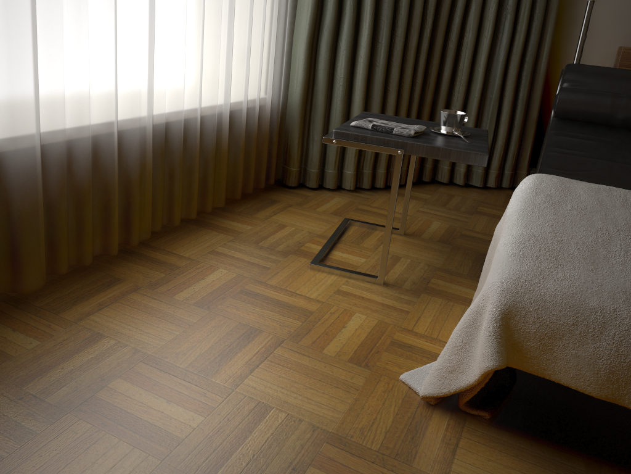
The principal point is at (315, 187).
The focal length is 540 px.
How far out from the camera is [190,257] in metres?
1.98

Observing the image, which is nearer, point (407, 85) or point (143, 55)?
point (143, 55)

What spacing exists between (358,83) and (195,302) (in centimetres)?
152

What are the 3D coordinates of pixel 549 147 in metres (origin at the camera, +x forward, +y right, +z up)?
(2.25, 0.97, 0.17)

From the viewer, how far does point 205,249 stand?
207 centimetres

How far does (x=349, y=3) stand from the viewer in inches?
104

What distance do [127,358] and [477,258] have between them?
1439 mm

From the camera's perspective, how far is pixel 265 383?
135 centimetres

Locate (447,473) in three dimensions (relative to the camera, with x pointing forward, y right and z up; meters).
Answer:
(1.14, 0.28, -0.60)

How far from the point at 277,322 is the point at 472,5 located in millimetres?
2152

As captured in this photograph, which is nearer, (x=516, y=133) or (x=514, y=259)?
(x=514, y=259)

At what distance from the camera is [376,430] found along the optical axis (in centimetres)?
123

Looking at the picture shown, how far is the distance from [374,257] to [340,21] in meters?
1.23

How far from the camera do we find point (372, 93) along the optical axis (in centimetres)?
284

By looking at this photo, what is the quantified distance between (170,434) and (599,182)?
176cm

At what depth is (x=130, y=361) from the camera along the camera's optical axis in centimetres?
138

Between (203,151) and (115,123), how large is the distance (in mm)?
563

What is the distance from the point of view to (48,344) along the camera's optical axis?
1412mm

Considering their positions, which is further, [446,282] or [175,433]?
[446,282]

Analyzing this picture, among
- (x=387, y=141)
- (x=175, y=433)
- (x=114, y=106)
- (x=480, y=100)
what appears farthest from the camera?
(x=480, y=100)

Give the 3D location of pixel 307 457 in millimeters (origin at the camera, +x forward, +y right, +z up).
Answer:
(1140, -17, -563)

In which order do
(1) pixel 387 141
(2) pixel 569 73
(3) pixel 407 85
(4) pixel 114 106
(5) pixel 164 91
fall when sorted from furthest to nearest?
(3) pixel 407 85 → (2) pixel 569 73 → (5) pixel 164 91 → (1) pixel 387 141 → (4) pixel 114 106

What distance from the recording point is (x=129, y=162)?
185 centimetres
